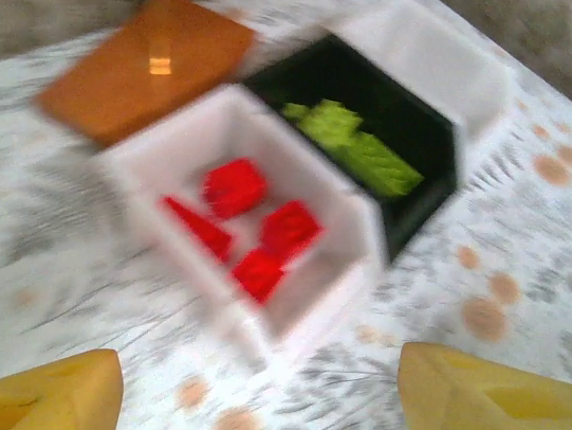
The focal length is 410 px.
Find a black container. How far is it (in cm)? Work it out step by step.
Position in the image: (329, 71)
Opposite edges: (302, 49), (436, 209)
Apparent size = √((436 − 302)² + (209 − 49)²) = 209 px
True size ≈ 17.5 cm
Distance = focal length × true size ÷ apparent size = 410 × 17.5 ÷ 209 = 34.3 cm
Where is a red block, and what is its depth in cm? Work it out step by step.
Position in the image: (235, 187)
Opposite edges: (206, 202), (260, 175)
Apparent size = √((260 − 206)² + (202 − 175)²) = 60 px
True size ≈ 4.8 cm
Distance = focal length × true size ÷ apparent size = 410 × 4.8 ÷ 60 = 32.8 cm
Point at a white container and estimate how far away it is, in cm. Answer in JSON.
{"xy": [223, 127], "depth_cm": 32.1}
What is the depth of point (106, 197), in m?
0.33
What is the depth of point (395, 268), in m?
0.35
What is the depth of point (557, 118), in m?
0.49
